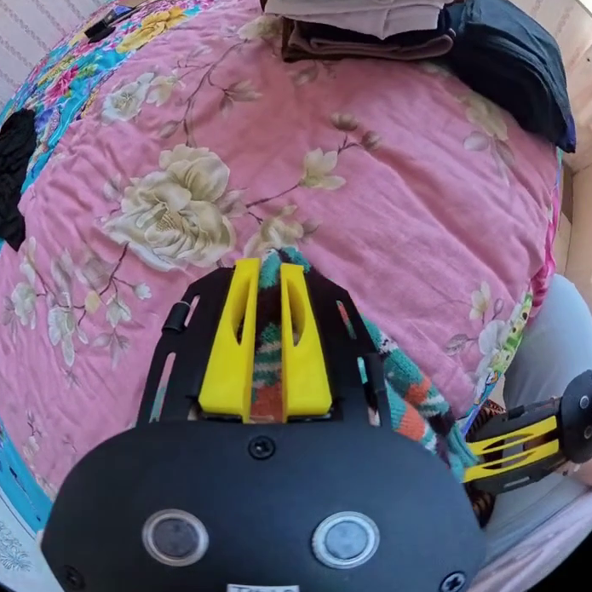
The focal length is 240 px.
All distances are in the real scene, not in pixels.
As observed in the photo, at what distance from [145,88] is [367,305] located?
1.509 ft

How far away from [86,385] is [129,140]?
34.9 cm

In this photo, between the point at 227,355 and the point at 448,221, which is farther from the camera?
the point at 448,221

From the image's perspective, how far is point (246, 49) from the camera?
0.779 ft

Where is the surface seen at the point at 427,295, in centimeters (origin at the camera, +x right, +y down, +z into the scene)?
(12.7, 0.2, 21.5)

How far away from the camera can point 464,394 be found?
0.210 meters

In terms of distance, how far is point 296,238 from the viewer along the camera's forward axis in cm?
22.3

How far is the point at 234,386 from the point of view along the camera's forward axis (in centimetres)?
6.8

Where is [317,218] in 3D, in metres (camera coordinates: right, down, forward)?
(0.021, -0.074, 0.222)

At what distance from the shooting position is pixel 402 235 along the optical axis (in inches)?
8.59

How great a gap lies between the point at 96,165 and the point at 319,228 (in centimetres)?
35.1

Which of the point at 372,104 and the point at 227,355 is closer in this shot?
the point at 227,355

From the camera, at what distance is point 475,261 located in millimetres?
213

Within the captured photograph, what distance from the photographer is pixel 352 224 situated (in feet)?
0.724

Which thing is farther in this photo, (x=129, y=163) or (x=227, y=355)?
(x=129, y=163)

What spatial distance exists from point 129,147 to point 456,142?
1.448 ft

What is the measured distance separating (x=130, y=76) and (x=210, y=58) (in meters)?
0.178

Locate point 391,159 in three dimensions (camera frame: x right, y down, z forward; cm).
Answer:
(10.6, -14.1, 22.0)

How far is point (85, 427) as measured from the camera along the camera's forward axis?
218mm

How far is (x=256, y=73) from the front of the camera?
237mm

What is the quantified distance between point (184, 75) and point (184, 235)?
27.6 cm
